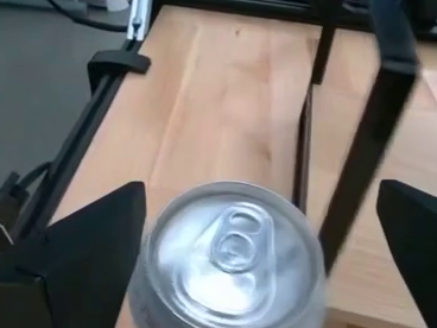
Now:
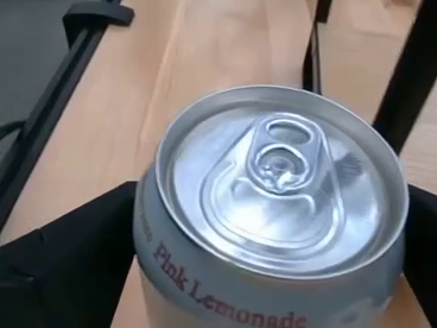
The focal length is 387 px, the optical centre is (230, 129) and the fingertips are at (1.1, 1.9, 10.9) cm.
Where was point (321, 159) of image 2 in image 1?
[265, 246]
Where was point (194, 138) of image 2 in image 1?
[176, 221]
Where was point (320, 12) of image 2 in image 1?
[315, 72]
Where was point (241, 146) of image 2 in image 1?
[209, 232]
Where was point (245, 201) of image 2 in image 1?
[206, 276]
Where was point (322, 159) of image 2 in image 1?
[266, 246]
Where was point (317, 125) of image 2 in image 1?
[269, 216]
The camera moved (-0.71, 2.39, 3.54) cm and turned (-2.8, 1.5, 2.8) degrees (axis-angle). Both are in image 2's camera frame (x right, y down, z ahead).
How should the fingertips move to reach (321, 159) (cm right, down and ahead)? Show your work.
Match in image 1: (265, 246)
Lens distortion: small
Without the rotation = (265, 246) rotated by (2.8, -1.5, -2.8) degrees = (260, 224)
Disparity in y = 224 − 159 = 65 px
Pixels from centre = 224 − 129 = 95 px
Depth = (focal length × move down − pixels from centre × move ahead) ÷ disparity = (387 × 2.39 − 95 × 3.54) ÷ 65 = (924.93 − 336.3) ÷ 65 = 588.63 ÷ 65 = 9.1 cm
Right of the camera = (x − centre x) × depth ÷ focal length = (321 − 230) × 9.1 ÷ 387 = 2.1 cm
Down from the camera = (y − centre y) × depth ÷ focal length = (159 − 129) × 9.1 ÷ 387 = 0.7 cm
From the fingertips = (right, down, depth) − fingertips = (2.1, 0.7, 9.1) − (1.1, 1.9, 10.9) = (1.0, -1.2, -1.8) cm
Between the fingers? maybe
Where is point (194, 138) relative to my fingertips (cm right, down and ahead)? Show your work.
Match in image 1: (176, 221)
Lens distortion: small
Without the rotation = (176, 221) rotated by (2.8, -1.5, -2.8) degrees = (170, 204)
Disparity in y = 204 − 138 = 66 px
Pixels from centre = 204 − 129 = 75 px
Depth = (focal length × move down − pixels from centre × move ahead) ÷ disparity = (387 × 2.39 − 75 × 3.54) ÷ 66 = (924.93 − 265.5) ÷ 66 = 659.43 ÷ 66 = 10.0 cm
Right of the camera = (x − centre x) × depth ÷ focal length = (194 − 230) × 10.0 ÷ 387 = -0.9 cm
Down from the camera = (y − centre y) × depth ÷ focal length = (138 − 129) × 10.0 ÷ 387 = 0.2 cm
From the fingertips = (right, down, depth) − fingertips = (-0.9, 0.2, 10.0) − (1.1, 1.9, 10.9) = (-2.0, -1.7, -0.9) cm
Between the fingers? no
